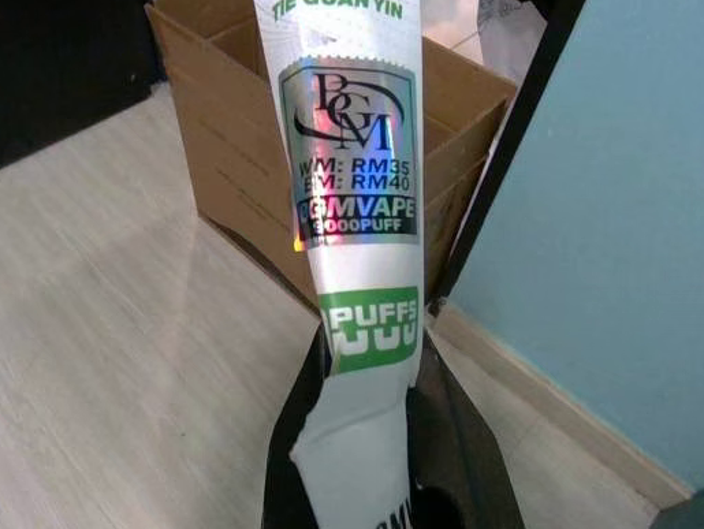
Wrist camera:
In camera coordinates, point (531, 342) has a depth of 0.764 meters.
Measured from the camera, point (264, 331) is 0.882 meters away.
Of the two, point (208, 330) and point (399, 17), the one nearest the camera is point (399, 17).
